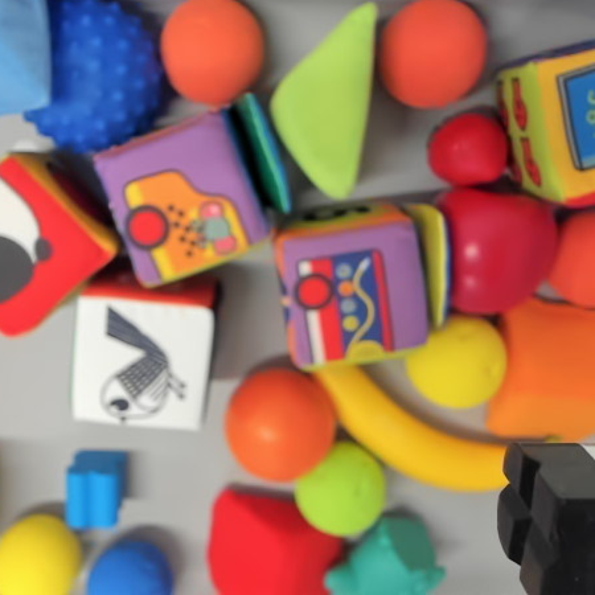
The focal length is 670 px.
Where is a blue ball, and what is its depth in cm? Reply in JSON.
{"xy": [107, 66], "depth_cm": 35.1}
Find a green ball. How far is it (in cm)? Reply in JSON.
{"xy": [339, 496], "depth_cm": 43.5}
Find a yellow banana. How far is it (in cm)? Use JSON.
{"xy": [439, 459], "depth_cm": 44.8}
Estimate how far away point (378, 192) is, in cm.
44.4
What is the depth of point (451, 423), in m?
0.48
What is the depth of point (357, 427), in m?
0.45
